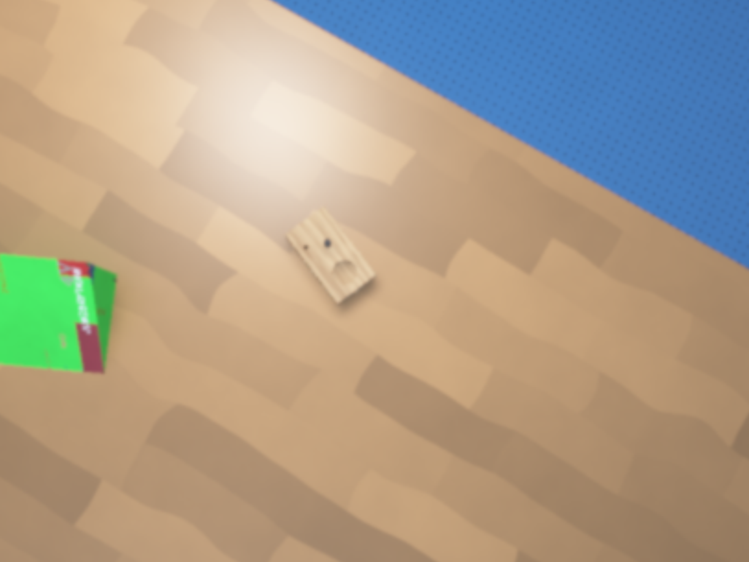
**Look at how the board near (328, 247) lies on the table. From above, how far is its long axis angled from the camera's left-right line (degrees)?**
About 52 deg.

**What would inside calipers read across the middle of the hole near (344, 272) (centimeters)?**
About 2.0 centimetres.

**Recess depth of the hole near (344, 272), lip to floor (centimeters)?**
About 0.6 centimetres.

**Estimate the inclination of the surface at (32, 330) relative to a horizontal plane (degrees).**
About 34 deg.

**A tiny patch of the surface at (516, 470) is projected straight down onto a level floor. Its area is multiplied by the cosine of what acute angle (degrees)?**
About 0 deg.

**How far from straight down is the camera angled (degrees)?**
About 9 deg.

